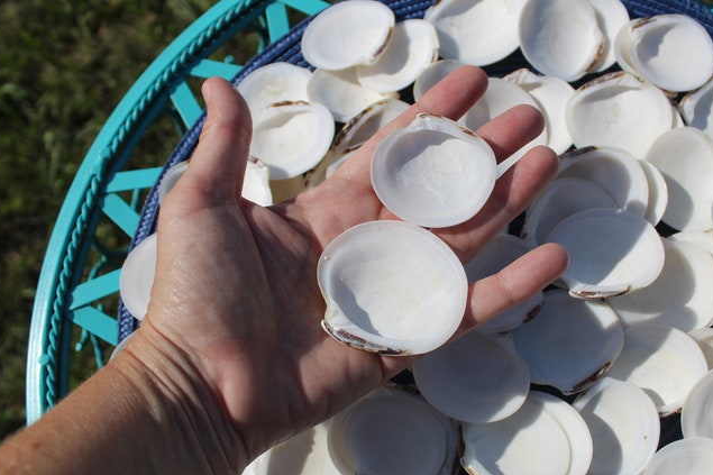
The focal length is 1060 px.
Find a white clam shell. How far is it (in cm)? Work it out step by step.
Location: (391, 289)
Endpoints: (318, 268), (465, 308)
Size in the image = sqrt((465 - 318)**2 + (308 - 268)**2) = 152 px
Physical size ~ 6.0 cm
Distance from the camera = focal length * physical size / size in the image = 1060 * 6.0 / 152 = 41.8 cm
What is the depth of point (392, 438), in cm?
43.8
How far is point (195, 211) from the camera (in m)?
0.392
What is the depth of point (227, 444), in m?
0.401
